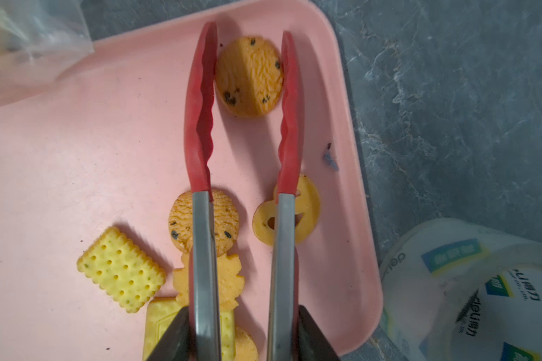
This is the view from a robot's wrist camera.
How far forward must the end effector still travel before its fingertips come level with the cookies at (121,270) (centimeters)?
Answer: 4.6 cm
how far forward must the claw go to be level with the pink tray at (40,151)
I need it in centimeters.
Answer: 7.1 cm
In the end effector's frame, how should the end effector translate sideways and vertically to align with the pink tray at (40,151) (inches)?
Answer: 4.8 in to the left, 1.8 in up
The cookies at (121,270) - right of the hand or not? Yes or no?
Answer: no
